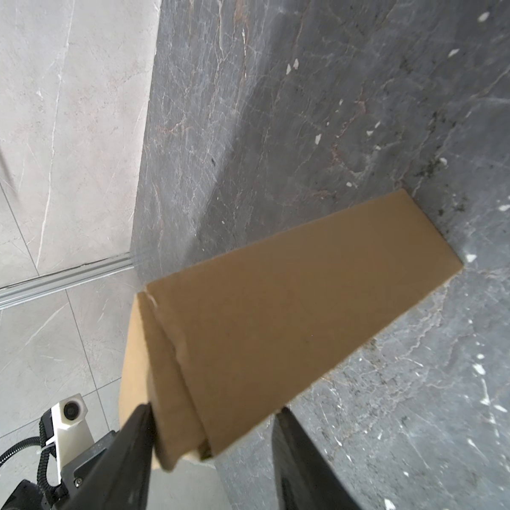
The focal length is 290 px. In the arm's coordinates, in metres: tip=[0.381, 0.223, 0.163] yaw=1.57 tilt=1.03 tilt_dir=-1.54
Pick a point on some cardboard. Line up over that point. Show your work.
Cardboard: at (242, 326)
Spot straight below the gripper: (435, 280)
Gap right in the image ≈ -0.006 m
Gap up in the image ≈ 0.026 m (as if seen from straight overhead; perspective puts the point's pixel below the landing spot)
Image right, in the arm's axes = (cos(yaw), sin(yaw)) = (cos(1.57), sin(1.57)) = (0.001, 1.000)
Image up, in the arm's axes = (-sin(yaw), cos(yaw)) = (-1.000, 0.001)
Move = gap right · image right + gap up · image up = -0.006 · (0.001, 1.000) + 0.026 · (-1.000, 0.001) = (-0.026, -0.006) m
New position = tip + move = (0.381, 0.223) + (-0.026, -0.006) = (0.355, 0.217) m
Distance to move = √((-0.026)² + (-0.006)²) = 0.027 m
Lined up before the move (within 0.02 m)? 0.027 ≥ 0.02, so no
